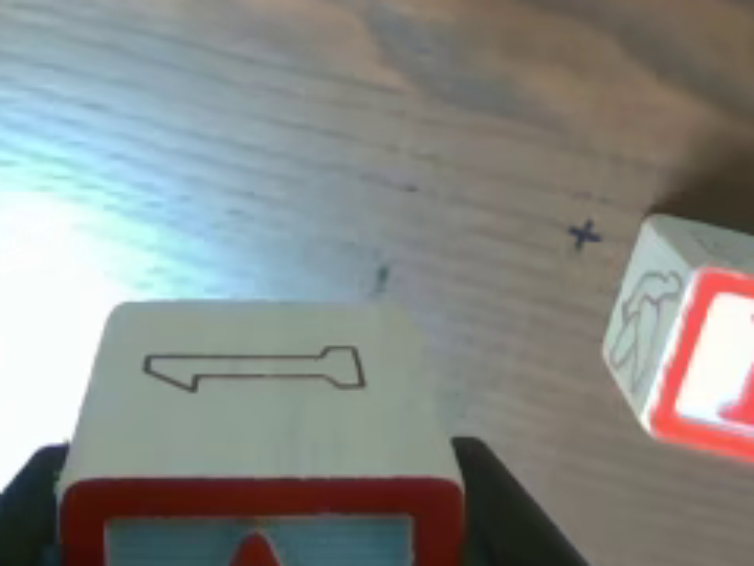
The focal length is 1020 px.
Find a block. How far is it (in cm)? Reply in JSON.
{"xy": [259, 482], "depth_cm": 7.4}
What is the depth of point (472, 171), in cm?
19.1
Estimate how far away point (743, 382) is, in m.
0.162
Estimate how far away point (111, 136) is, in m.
0.196
